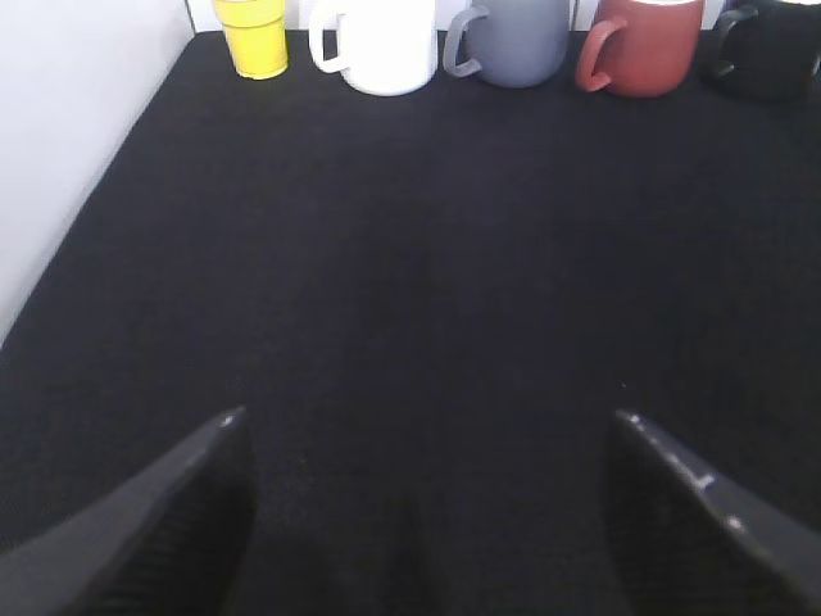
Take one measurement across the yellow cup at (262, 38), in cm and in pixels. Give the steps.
Actual size ≈ 4.9 cm
Opposite edges: (227, 40), (286, 37)
Size in pixels = √((286 − 227)² + (40 − 37)²) = 59 px
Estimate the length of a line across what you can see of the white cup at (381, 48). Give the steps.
Actual size ≈ 10.6 cm
Opposite edges: (311, 48), (438, 48)
Size in pixels = 438 − 311 = 127 px
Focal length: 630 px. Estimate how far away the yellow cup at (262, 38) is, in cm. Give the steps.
Depth = focal length × actual size ÷ size in pixels = 630 × 4.9 ÷ 59 = 52.3 cm
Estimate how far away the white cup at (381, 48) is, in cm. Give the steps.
Depth = focal length × actual size ÷ size in pixels = 630 × 10.6 ÷ 127 = 52.6 cm
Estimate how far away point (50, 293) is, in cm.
36.5
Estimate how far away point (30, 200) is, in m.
0.414
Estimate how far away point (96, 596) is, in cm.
6.4
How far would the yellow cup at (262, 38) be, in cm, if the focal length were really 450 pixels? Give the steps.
Depth = focal length × actual size ÷ size in pixels = 450 × 4.9 ÷ 59 = 37.4 cm
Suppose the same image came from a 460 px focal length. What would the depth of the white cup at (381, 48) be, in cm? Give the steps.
Depth = focal length × actual size ÷ size in pixels = 460 × 10.6 ÷ 127 = 38.4 cm
